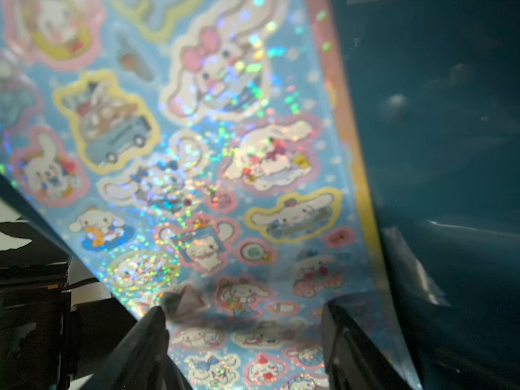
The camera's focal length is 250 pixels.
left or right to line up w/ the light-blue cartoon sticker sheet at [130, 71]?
left

